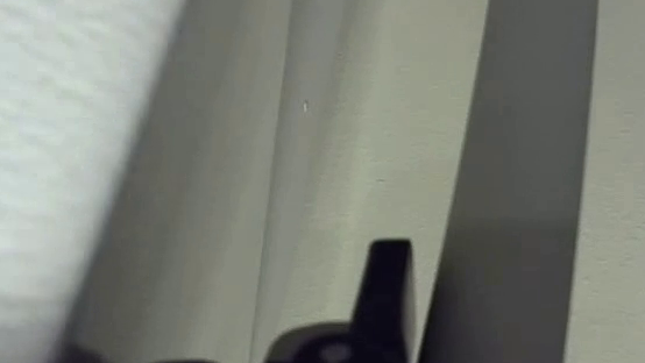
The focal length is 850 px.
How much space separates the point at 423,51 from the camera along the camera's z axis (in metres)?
1.139

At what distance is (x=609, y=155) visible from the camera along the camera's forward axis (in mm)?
986

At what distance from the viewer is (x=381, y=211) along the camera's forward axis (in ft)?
3.305

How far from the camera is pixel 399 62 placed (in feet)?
3.724

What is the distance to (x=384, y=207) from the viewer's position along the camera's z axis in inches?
39.70

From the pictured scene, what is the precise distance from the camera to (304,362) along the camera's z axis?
0.381 ft
